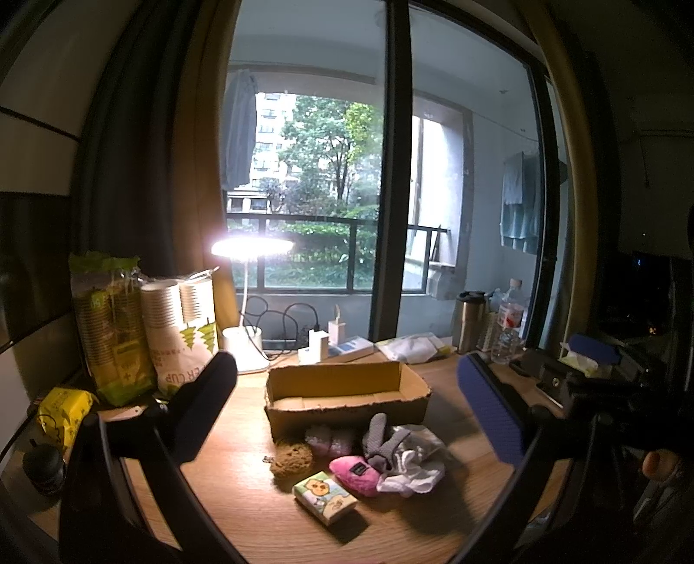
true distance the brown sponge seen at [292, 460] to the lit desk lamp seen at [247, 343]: 33 cm.
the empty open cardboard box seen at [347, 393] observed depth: 48 cm.
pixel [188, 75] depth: 37 cm.
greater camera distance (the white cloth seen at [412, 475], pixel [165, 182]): Pixel [165, 182].
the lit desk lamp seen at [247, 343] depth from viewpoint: 55 cm.
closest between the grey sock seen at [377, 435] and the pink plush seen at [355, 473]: The pink plush.
